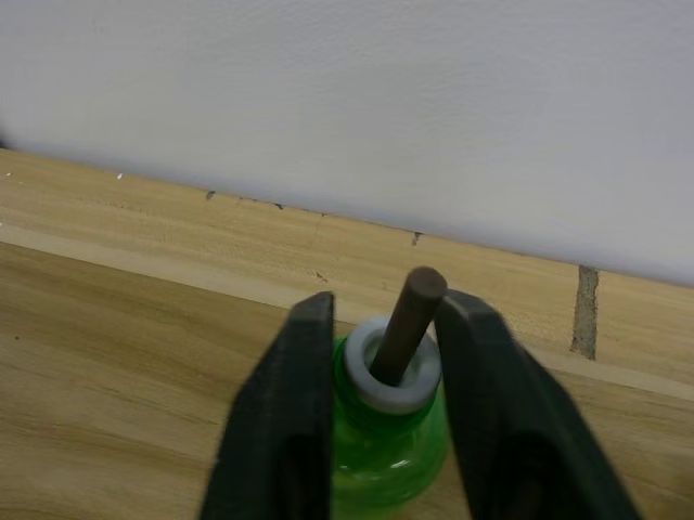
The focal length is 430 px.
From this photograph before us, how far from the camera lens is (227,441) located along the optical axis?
6.2 cm

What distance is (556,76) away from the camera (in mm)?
142

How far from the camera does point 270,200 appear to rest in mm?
218

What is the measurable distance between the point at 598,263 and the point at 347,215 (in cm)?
12.0

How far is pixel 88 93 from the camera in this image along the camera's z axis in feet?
0.648

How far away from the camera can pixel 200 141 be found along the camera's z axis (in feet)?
0.661

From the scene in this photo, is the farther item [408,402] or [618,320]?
[618,320]

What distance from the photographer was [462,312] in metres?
0.081

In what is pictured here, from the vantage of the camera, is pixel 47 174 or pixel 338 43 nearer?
pixel 338 43

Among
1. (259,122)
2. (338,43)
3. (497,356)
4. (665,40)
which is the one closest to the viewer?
(497,356)

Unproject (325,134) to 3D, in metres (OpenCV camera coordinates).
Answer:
(-0.009, -0.053, 0.182)

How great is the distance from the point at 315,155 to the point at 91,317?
0.369 feet

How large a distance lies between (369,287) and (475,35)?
0.100 meters

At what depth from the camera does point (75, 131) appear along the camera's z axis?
8.59 inches

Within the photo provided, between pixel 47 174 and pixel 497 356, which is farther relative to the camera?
pixel 47 174

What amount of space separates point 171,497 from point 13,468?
0.049 meters

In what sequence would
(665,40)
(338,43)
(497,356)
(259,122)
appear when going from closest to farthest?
1. (497,356)
2. (665,40)
3. (338,43)
4. (259,122)

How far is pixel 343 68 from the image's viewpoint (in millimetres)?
160

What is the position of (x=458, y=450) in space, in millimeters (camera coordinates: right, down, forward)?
(21, 36, 79)

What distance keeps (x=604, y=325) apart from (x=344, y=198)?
0.124 m

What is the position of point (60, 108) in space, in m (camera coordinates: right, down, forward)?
(-0.144, -0.074, 0.209)

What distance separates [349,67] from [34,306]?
0.502 ft

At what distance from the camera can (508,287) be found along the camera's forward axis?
0.581 ft
